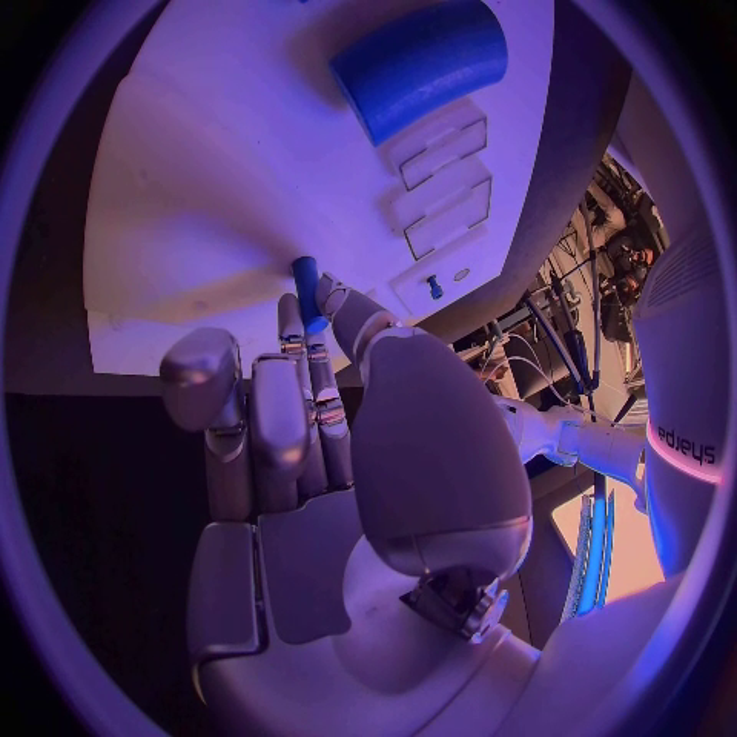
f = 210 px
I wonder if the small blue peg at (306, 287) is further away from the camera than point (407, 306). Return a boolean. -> False
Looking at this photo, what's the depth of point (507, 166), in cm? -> Around 10.8 cm
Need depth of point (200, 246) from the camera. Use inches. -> Around 3.6 in
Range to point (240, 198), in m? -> Around 0.082 m
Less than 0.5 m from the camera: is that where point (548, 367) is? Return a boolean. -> False
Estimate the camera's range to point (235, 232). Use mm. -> Around 98 mm
